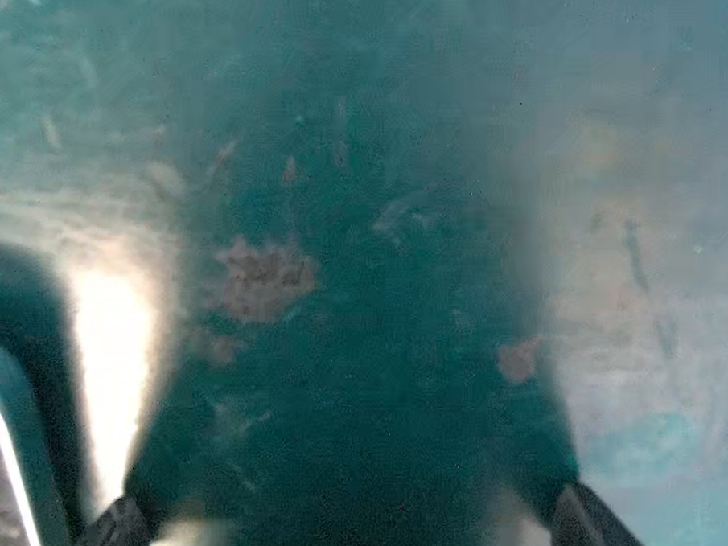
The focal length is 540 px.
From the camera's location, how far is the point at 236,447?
0.093 meters

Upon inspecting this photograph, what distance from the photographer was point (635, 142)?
72 millimetres

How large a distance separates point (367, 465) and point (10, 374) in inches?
2.23

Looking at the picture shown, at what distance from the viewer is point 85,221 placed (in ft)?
0.241

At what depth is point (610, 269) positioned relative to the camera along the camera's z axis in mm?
80

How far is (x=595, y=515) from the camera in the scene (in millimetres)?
89

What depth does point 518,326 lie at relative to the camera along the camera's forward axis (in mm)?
84

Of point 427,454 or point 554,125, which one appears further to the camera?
point 427,454

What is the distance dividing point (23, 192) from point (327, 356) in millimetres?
49

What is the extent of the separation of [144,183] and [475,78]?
4.6cm

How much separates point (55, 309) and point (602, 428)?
88 mm

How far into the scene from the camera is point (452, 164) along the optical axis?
72 mm

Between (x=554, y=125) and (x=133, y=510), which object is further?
(x=133, y=510)

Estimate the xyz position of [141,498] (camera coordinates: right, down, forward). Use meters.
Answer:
(-0.039, 0.036, 0.097)

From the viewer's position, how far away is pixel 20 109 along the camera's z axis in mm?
66

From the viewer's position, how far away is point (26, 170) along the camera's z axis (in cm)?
7.0

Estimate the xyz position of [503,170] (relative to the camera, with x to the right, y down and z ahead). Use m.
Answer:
(0.019, -0.013, 0.073)

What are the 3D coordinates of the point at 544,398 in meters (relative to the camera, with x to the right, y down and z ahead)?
(0.029, 0.018, 0.090)

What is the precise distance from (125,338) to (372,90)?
0.167ft

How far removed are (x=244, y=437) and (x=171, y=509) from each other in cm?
2.1
